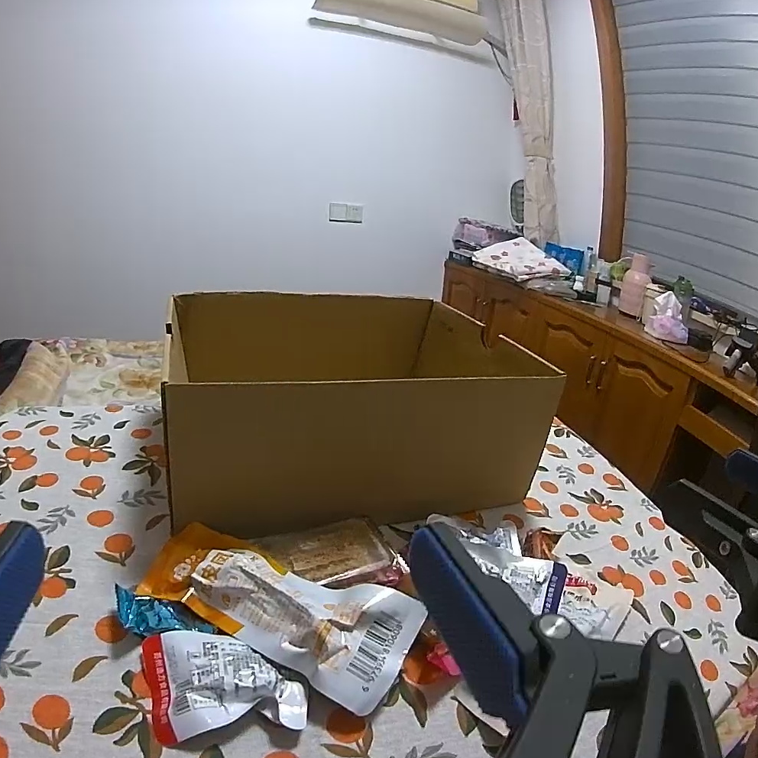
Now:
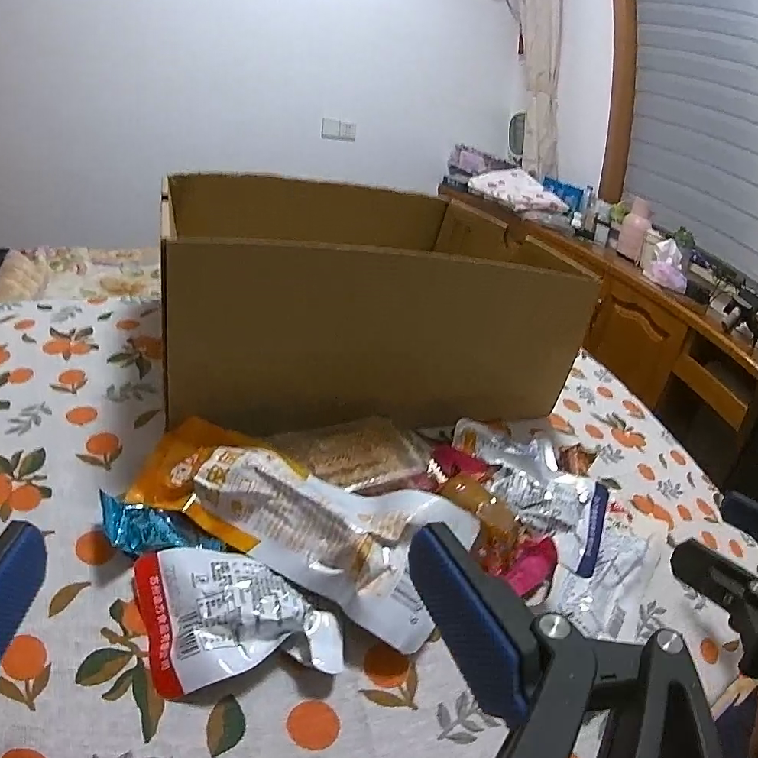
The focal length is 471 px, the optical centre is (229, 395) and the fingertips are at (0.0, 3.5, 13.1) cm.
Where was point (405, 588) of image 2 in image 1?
[358, 663]
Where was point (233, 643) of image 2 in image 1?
[217, 704]
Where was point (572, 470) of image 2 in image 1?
[535, 553]
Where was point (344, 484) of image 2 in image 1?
[318, 579]
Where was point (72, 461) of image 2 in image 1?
[93, 557]
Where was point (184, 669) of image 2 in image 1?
[178, 723]
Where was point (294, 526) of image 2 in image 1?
[271, 614]
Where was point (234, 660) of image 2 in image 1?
[218, 717]
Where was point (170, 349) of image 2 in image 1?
[173, 470]
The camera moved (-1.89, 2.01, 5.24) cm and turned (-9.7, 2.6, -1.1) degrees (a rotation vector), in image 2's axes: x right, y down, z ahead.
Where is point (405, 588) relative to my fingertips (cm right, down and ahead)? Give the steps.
In image 1: (358, 663)
Lens distortion: noticeable, but triangulation still works here
With the camera's turn undone = (358, 663) rotated by (9.7, -2.6, 1.1) degrees = (322, 566)
Disparity in x = 322 − 405 = -83 px
Pixels from centre = 322 − 229 = 93 px
Depth = (focal length × move right − pixels from centre × move ahead) ÷ disparity = (471 × (-1.89) − 93 × 5.24) ÷ (-83) = (-890.19 − 487.32) ÷ (-83) = -1377.51 ÷ (-83) = 16.6 cm
Right of the camera ≈ 7.0 cm
Down from the camera ≈ 7.7 cm
From the fingertips = (right, down, depth) − fingertips = (7.0, 7.7, 16.6) − (0.0, 3.5, 13.1) = (7.0, 4.2, 3.5) cm
Would the fingertips close on that exact spot? no
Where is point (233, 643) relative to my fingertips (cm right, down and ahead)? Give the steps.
In image 1: (217, 704)
Lens distortion: too large to triangulate
Estimated depth ≈ 16.3 cm
Right of the camera ≈ 0.2 cm
Down from the camera ≈ 9.5 cm
From the fingertips = (right, down, depth) − fingertips = (0.2, 9.5, 16.3) − (0.0, 3.5, 13.1) = (0.2, 6.0, 3.2) cm
Would the fingertips close on that exact spot? no
